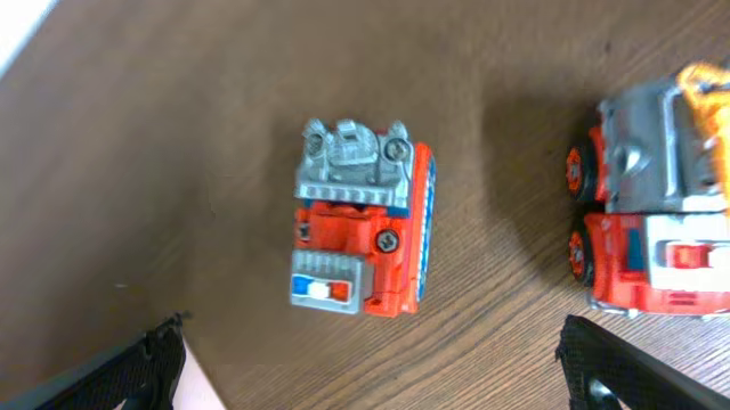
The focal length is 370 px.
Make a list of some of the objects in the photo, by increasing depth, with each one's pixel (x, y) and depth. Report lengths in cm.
red toy truck: [656, 158]; 13.4 cm
red toy truck: [363, 221]; 16.7 cm

